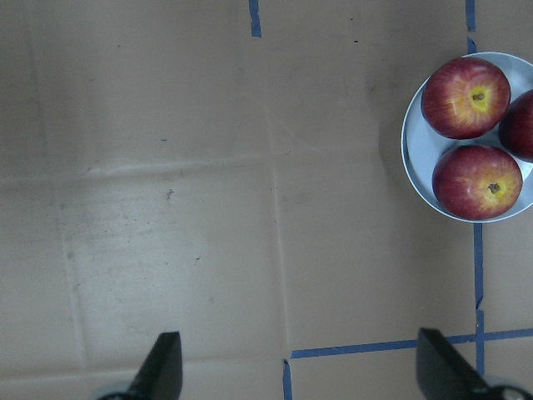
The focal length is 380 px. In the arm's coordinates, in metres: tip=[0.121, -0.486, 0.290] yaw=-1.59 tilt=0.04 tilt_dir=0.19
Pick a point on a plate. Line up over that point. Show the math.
Plate: pixel (425, 146)
Going straight down, the gripper lands at: (281, 235)
Offset right in the image: about 0.162 m
Offset up in the image: about 0.100 m
Image right, in the arm's axes = (cos(yaw), sin(yaw)) = (cos(-1.59), sin(-1.59)) = (-0.019, -1.000)
Image up, in the arm's axes = (-sin(yaw), cos(yaw)) = (1.000, -0.019)
Move = offset right * image right + offset up * image up = 0.162 * (-0.019, -1.000) + 0.100 * (1.000, -0.019) = (0.097, -0.164) m
New position = tip + move = (0.121, -0.486) + (0.097, -0.164) = (0.218, -0.650) m
Distance to move = sqrt(0.097^2 + (-0.164)^2) = 0.191 m
Lined up before the move (within 0.02 m)? 0.191 >= 0.02, so no
